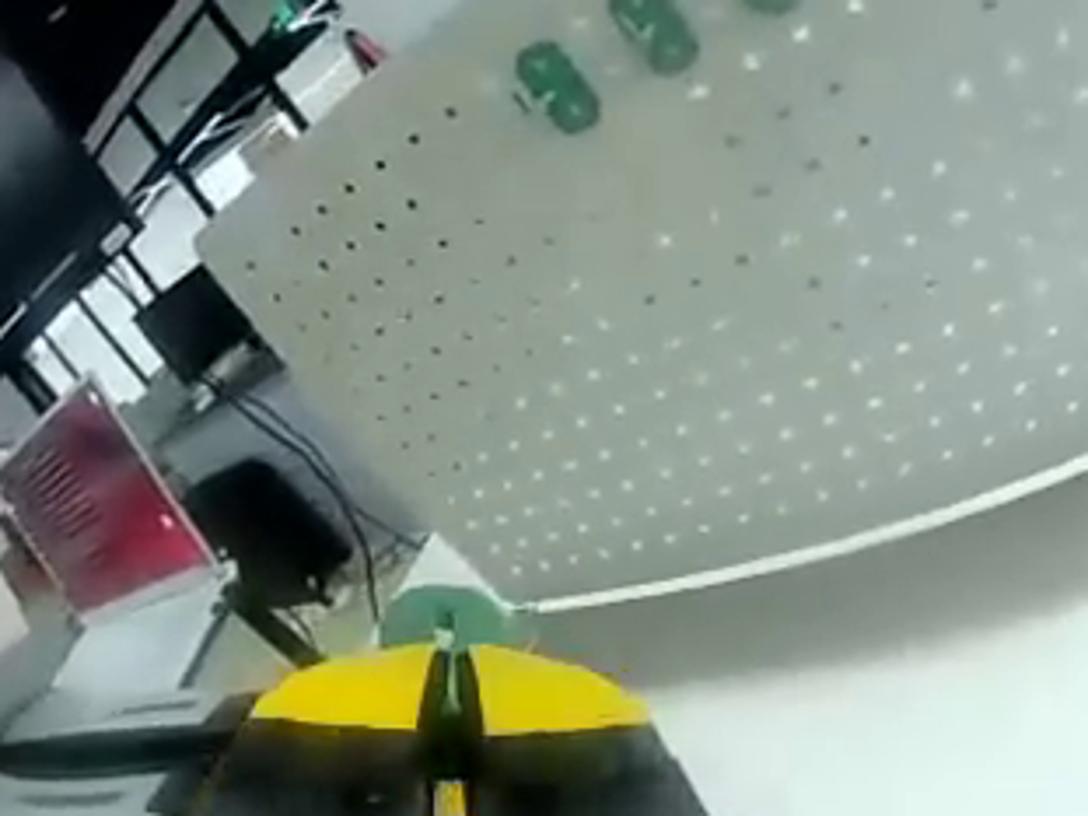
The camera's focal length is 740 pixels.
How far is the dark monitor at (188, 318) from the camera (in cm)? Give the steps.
Real size ≈ 33.7 cm
Edges: (168, 292), (219, 359)
Size in the image = √((219 − 168)² + (359 − 292)²) = 84 px
Depth = focal length × real size / size in the image = 740 × 33.7 / 84 = 296.9 cm
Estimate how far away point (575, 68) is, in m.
0.304
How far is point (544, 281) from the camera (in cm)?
37.1
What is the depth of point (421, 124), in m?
0.350
